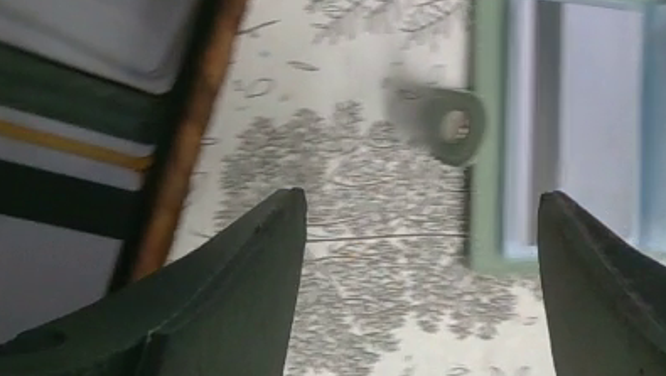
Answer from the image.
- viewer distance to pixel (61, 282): 21 cm
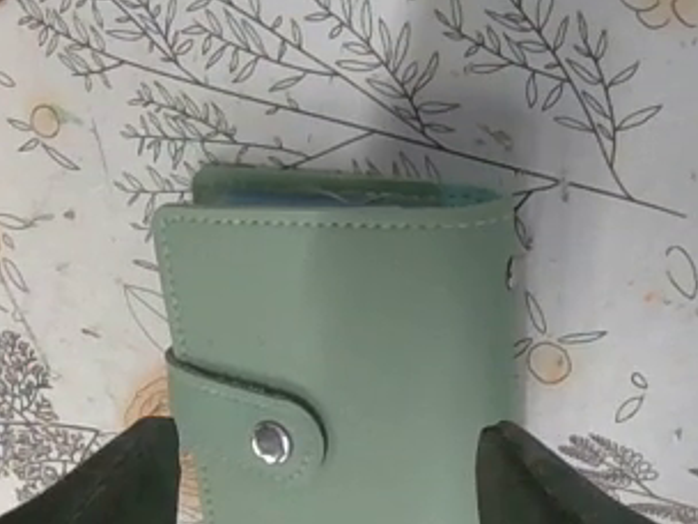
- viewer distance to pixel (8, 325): 27 cm
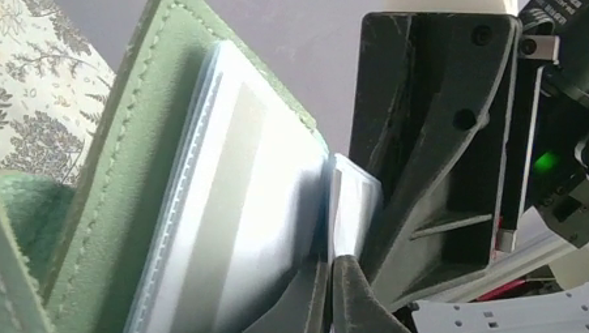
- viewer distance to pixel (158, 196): 10 cm
